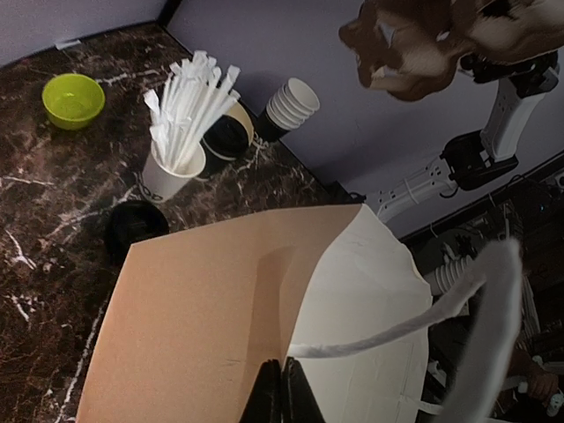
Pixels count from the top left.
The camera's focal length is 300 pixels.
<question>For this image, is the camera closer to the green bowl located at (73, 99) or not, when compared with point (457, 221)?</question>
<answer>yes</answer>
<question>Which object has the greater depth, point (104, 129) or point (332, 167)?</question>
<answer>point (332, 167)</answer>
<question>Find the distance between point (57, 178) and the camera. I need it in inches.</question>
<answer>around 15.2 inches</answer>
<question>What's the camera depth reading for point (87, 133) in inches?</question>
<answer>around 17.7 inches</answer>
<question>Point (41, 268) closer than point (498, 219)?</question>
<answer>yes</answer>
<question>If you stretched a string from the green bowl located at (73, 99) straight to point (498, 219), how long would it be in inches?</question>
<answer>around 42.4 inches</answer>
